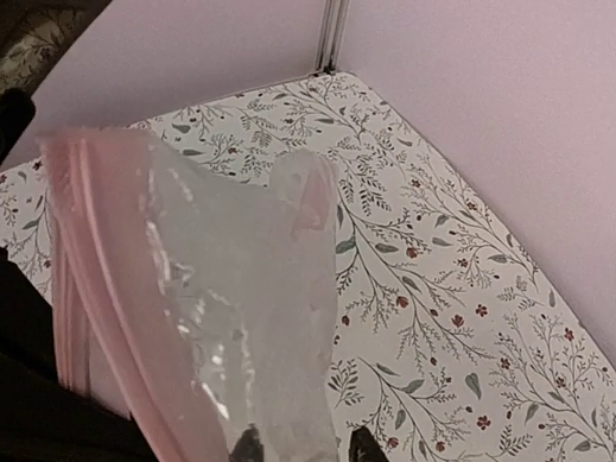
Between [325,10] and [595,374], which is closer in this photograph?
[595,374]

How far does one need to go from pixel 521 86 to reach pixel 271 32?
439 millimetres

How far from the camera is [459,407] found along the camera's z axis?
0.39 metres

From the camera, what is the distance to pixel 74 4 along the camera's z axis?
0.162ft

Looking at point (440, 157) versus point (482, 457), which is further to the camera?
point (440, 157)

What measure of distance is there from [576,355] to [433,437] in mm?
245

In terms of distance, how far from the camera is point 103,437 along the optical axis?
0.223 ft

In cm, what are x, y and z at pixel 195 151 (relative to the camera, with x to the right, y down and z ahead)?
(-16.3, -11.6, 56.5)

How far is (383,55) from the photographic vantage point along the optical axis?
0.66m

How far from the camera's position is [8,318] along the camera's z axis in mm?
70

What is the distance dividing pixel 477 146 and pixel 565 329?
296mm

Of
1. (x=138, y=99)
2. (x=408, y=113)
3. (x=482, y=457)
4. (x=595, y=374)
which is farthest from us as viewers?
(x=408, y=113)

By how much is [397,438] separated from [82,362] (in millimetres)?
374

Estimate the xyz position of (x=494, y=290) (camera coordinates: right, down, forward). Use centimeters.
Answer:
(24.5, 7.7, 49.0)

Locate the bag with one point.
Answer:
[240,274]

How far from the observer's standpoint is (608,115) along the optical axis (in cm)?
37.1

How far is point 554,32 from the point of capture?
0.39 m

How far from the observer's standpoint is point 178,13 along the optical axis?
54.6 centimetres

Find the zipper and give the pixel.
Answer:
(96, 263)
